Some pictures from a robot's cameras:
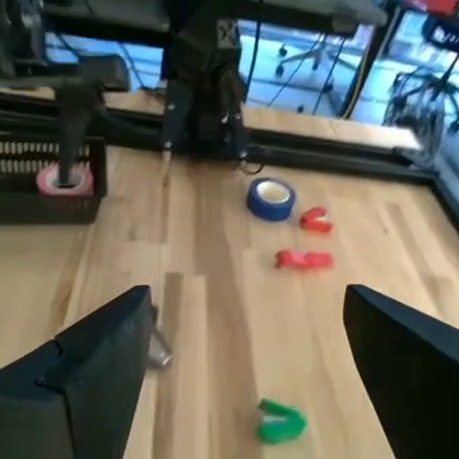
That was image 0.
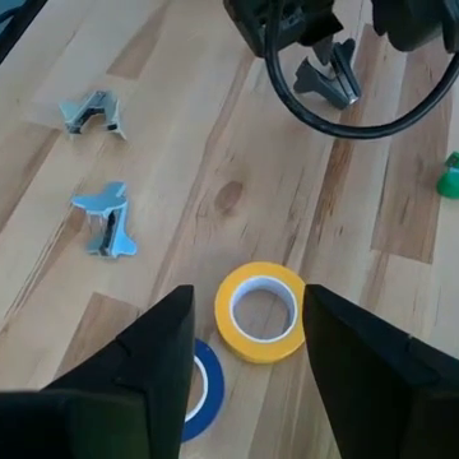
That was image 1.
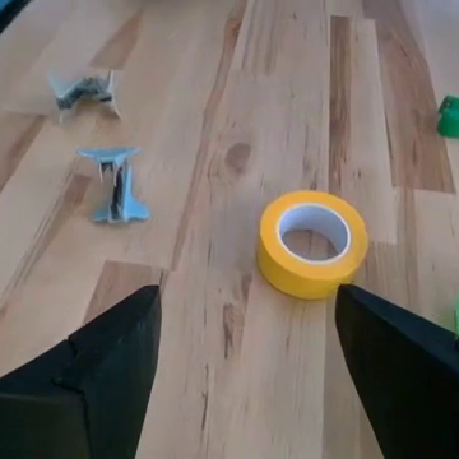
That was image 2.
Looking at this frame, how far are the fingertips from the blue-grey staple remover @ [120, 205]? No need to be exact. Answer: 18 cm
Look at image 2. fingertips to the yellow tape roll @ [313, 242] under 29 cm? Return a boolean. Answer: true
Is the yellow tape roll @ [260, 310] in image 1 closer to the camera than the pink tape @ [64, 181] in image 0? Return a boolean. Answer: true
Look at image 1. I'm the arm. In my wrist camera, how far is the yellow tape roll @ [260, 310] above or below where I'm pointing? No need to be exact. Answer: down by 10 cm
